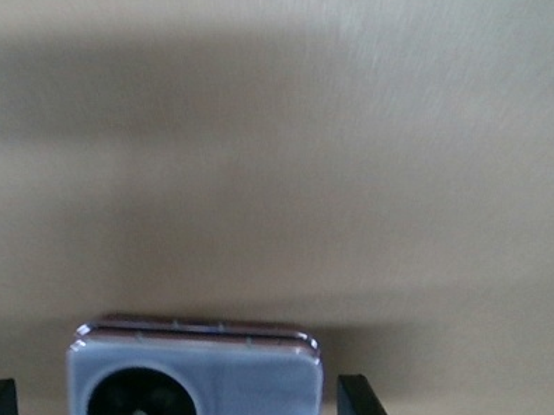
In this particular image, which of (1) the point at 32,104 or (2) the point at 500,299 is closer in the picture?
(1) the point at 32,104

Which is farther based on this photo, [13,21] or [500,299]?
[500,299]

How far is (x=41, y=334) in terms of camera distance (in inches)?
6.31

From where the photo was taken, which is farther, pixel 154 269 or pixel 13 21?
pixel 154 269

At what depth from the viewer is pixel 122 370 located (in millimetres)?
148

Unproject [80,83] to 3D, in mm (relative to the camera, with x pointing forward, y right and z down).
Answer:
(141, -53, -34)

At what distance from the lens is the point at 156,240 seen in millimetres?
154

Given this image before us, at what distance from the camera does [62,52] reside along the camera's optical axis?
138mm

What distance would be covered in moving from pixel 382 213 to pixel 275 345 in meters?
0.047

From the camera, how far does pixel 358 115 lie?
148 mm

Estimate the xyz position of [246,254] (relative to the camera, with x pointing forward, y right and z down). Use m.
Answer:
(0.157, -0.009, 0.013)

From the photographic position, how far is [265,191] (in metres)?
0.152

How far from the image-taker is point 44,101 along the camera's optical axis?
14.2cm

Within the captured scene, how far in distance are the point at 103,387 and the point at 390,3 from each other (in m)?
0.129

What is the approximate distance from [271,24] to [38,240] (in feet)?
0.294

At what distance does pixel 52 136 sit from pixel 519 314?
5.62 inches

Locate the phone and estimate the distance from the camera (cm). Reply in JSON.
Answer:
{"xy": [190, 412], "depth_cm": 15.2}

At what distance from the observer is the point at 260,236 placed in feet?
0.510
